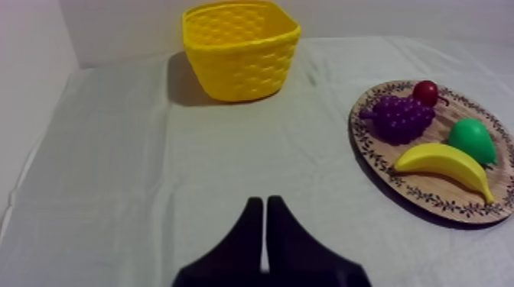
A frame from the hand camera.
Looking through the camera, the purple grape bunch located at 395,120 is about 387 mm away.
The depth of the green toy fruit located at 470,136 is 342 mm.
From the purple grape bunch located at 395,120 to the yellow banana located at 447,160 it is 96 mm.
